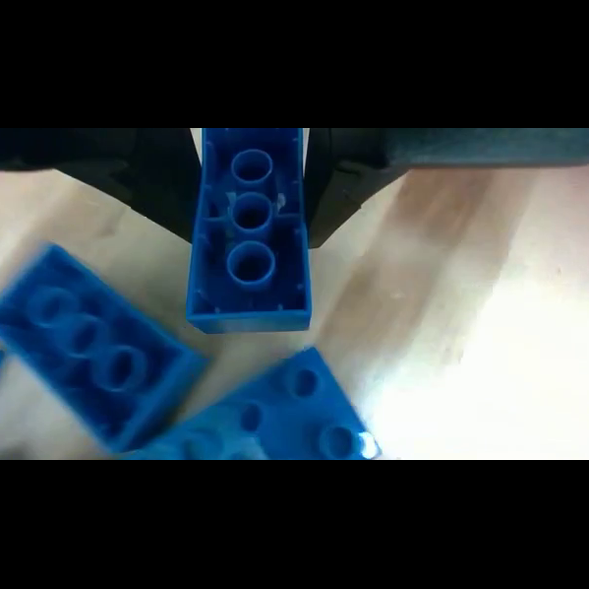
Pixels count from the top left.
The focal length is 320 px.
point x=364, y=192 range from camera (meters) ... 0.066
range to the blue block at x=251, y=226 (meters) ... 0.090
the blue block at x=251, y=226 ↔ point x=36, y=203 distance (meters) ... 0.115
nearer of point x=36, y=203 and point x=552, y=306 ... point x=552, y=306
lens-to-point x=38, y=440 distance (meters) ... 0.102
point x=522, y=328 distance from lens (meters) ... 0.102
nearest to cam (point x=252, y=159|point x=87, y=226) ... point x=252, y=159
